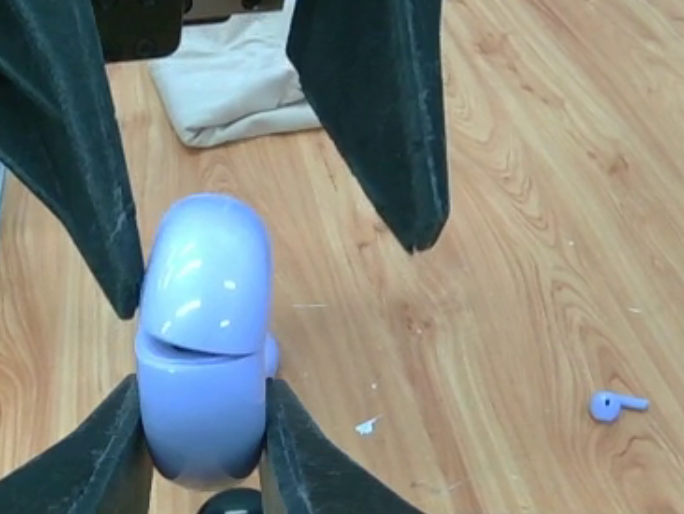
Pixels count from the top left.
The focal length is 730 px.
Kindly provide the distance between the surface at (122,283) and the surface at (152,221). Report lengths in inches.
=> 15.9 in
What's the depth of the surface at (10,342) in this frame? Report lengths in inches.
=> 17.0 in
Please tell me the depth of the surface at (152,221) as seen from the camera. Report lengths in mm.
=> 515 mm
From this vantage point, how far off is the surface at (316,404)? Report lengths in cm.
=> 41.3 cm
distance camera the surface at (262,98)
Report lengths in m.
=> 0.587 m
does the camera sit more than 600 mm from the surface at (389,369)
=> no
